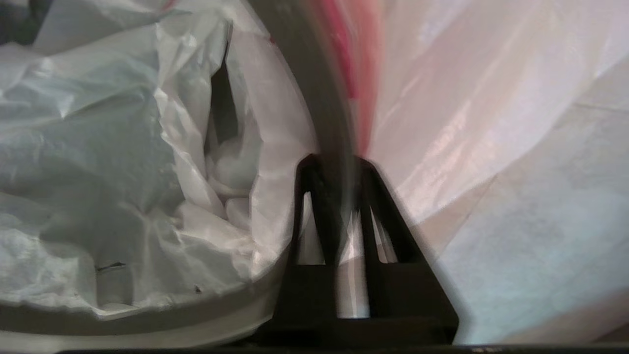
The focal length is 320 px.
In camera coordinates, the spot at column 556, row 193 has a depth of 488 millimeters.
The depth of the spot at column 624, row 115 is 391 millimeters.
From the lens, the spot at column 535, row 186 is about 477 millimeters away.
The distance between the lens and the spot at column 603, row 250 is 579 millimeters.
